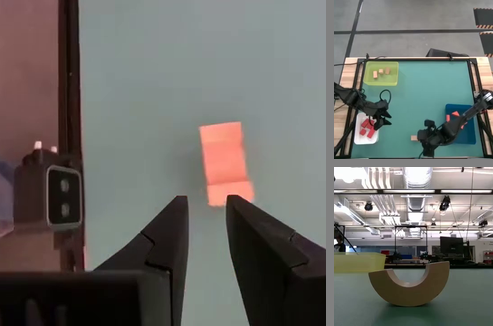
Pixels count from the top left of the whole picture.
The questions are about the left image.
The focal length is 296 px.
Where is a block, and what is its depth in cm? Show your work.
Position in the image: (223, 163)
Opposite edges: (204, 166), (245, 161)
Span in the image = √((245 - 204)² + (166 - 161)²) = 41 px
Physical span ≈ 3.1 cm
Depth = focal length × physical span / span in the image = 296 × 3.1 / 41 = 22.4 cm
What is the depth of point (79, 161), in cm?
24.9
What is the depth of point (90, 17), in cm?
27.4
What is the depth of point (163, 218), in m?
0.083
